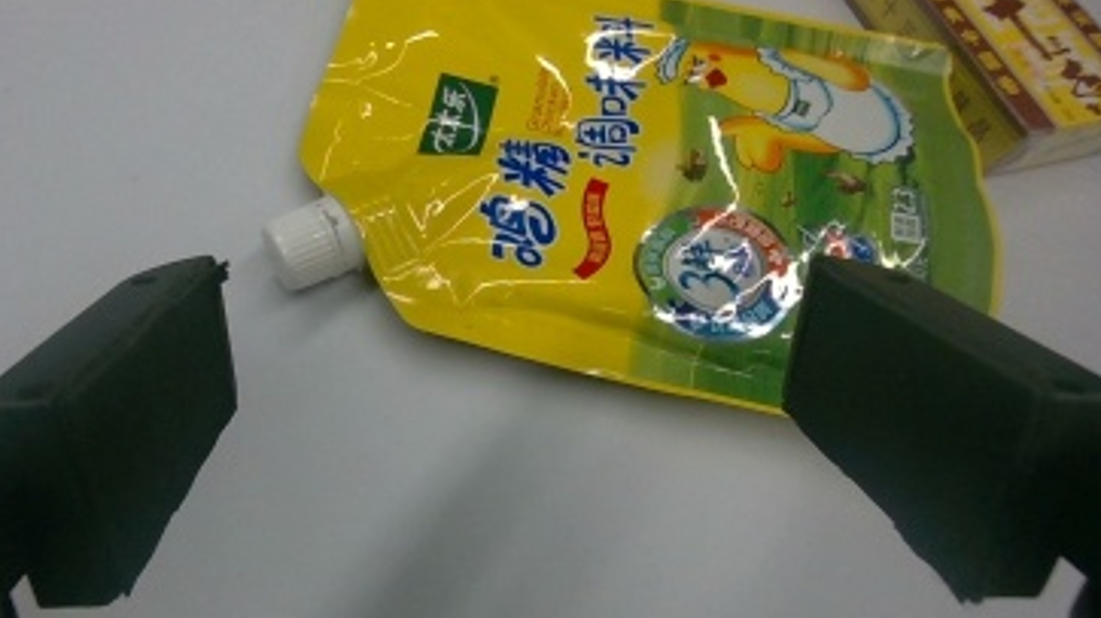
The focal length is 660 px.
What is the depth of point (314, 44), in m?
0.223
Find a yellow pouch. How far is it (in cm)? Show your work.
Location: (673, 153)
Opposite edges: (307, 118), (998, 258)
Size in the image = sqrt((998 - 307)^2 + (258 - 118)^2) = 705 px
Actual size ≈ 20.2 cm
Depth = focal length * actual size / size in the image = 660 * 20.2 / 705 = 18.9 cm
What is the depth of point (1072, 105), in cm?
21.2
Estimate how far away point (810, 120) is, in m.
0.198
